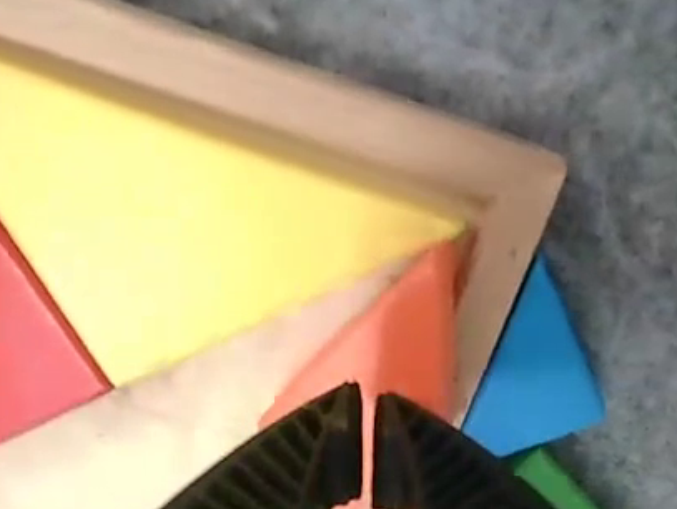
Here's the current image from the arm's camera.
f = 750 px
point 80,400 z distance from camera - 141 millimetres
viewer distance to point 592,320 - 141 millimetres
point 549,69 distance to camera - 126 millimetres
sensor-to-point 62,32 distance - 124 millimetres
